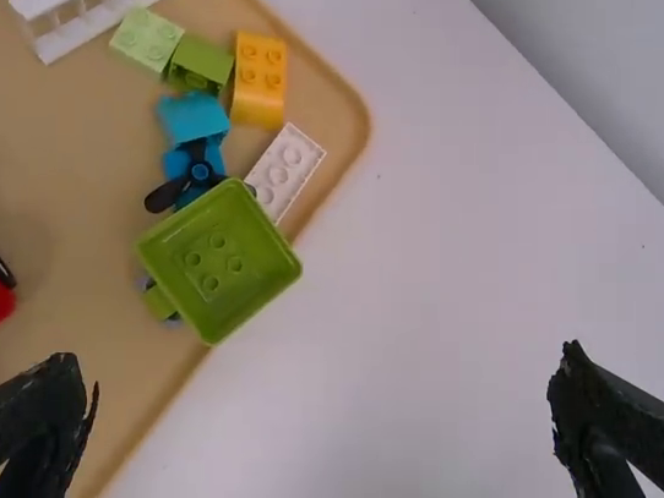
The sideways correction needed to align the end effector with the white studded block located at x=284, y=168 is 18 mm left.
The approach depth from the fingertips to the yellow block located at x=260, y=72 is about 234 mm.
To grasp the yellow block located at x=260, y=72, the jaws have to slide left.
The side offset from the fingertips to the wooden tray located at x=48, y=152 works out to 148 mm left.
